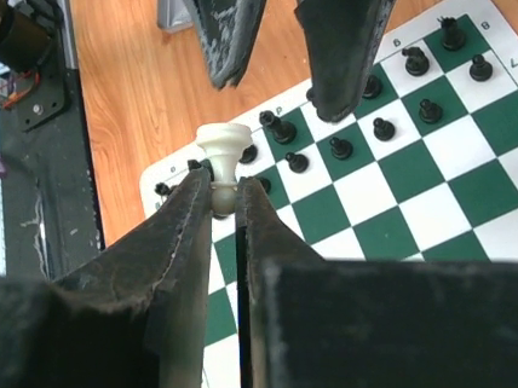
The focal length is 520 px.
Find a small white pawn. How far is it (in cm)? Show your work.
Pixel: (223, 138)
Edge pixels: (223, 123), (223, 215)
Size in the image = 215 - 123 = 92 px
True size ≈ 2.5 cm
Distance from the camera = focal length · true size / size in the image = 520 · 2.5 / 92 = 14.1 cm
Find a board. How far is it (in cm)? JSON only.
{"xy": [494, 185], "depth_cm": 34.7}
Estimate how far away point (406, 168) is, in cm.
37.8
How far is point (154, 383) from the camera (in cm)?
6.4
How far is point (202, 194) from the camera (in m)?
0.129
